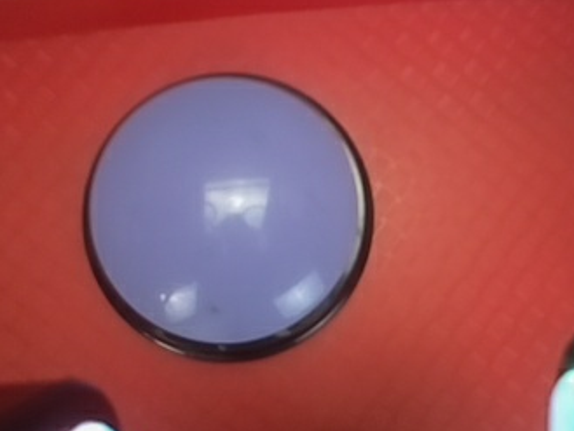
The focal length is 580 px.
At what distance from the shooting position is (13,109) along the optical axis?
185mm

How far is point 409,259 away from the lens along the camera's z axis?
0.19m

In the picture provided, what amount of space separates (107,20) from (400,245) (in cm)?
11.8

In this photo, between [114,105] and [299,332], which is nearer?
[299,332]

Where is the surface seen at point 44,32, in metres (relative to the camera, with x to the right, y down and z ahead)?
(-0.077, -0.058, 0.186)

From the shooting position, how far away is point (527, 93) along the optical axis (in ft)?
0.64

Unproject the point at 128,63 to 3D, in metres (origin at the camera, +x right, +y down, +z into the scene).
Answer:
(-0.051, -0.049, 0.188)

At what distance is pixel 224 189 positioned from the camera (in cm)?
15.3

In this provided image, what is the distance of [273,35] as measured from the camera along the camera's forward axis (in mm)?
191

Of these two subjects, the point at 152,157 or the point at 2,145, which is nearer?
the point at 152,157

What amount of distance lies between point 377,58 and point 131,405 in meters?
0.14

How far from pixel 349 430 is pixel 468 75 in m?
0.13

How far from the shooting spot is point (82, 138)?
18.6cm

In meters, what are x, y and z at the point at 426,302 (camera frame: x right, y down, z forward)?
(0.046, 0.029, 0.188)

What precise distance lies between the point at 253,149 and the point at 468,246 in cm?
8.4

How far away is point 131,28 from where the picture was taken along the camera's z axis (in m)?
0.19

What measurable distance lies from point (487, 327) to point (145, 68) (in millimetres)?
141

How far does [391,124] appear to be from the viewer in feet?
0.63

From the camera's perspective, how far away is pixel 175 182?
15.3cm

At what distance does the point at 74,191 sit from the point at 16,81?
0.129ft
